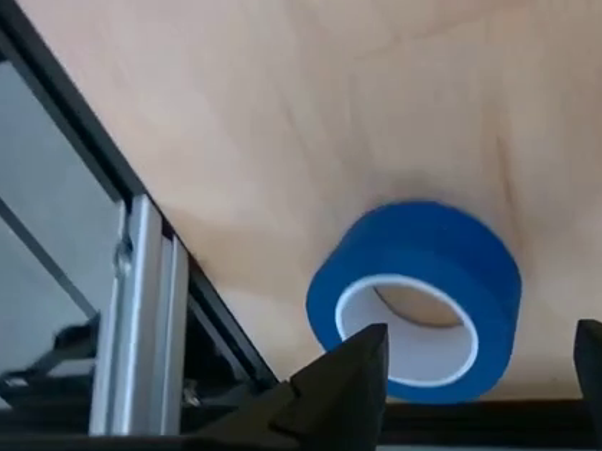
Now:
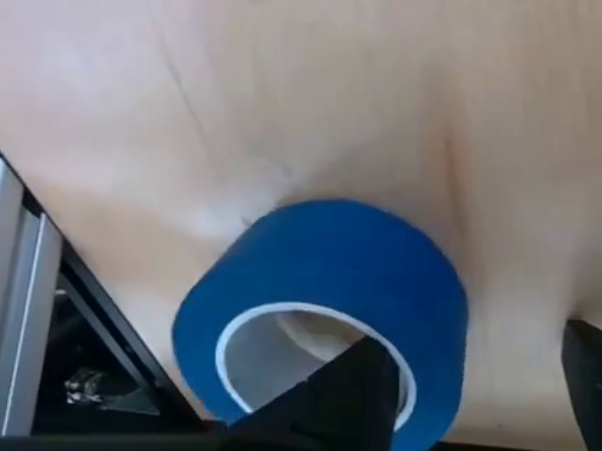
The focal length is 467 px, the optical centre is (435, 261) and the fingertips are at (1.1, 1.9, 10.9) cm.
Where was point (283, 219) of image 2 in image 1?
[377, 217]
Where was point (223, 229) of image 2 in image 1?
[323, 234]
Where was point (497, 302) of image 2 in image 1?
[544, 272]
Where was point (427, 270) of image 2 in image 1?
[486, 250]
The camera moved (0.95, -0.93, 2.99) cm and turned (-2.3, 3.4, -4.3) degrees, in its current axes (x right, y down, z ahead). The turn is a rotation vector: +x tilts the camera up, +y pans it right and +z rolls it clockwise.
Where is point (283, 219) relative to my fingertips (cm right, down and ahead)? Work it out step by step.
In image 1: (377, 217)
Lens distortion: small
With the camera's turn undone = (377, 217) rotated by (2.3, -3.4, 4.3) degrees = (353, 192)
Disparity in x = 353 - 283 = 70 px
Pixels from centre = 353 - 435 = -82 px
Depth = (focal length * move right - pixels from centre * move ahead) / disparity = (467 * 0.95 - (-82) * 2.99) / 70 = (443.65 - (-245.18)) / 70 = 688.83 / 70 = 9.8 cm
Right of the camera = (x - centre x) * depth / focal length = (283 - 435) * 9.8 / 467 = -3.2 cm
Down from the camera = (y - centre y) * depth / focal length = (219 - 261) * 9.8 / 467 = -0.9 cm
Offset = (right, down, depth) - fingertips = (-3.2, -0.9, 9.8) - (1.1, 1.9, 10.9) = (-4.3, -2.8, -1.1) cm
Between the fingers? no
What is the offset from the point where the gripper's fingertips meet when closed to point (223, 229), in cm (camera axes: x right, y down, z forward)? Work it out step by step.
In image 1: (323, 234)
Lens distortion: small
With the camera's turn undone = (323, 234) rotated by (2.3, -3.4, 4.3) degrees = (296, 205)
Disparity in x = 296 - 223 = 73 px
Pixels from centre = 296 - 435 = -139 px
Depth = (focal length * move right - pixels from centre * move ahead) / disparity = (467 * 0.95 - (-139) * 2.99) / 73 = (443.65 - (-415.61)) / 73 = 859.26 / 73 = 11.8 cm
Right of the camera = (x - centre x) * depth / focal length = (223 - 435) * 11.8 / 467 = -5.4 cm
Down from the camera = (y - centre y) * depth / focal length = (229 - 261) * 11.8 / 467 = -0.8 cm
Offset = (right, down, depth) - fingertips = (-5.4, -0.8, 11.8) - (1.1, 1.9, 10.9) = (-6.5, -2.7, 0.9) cm
Between the fingers? no
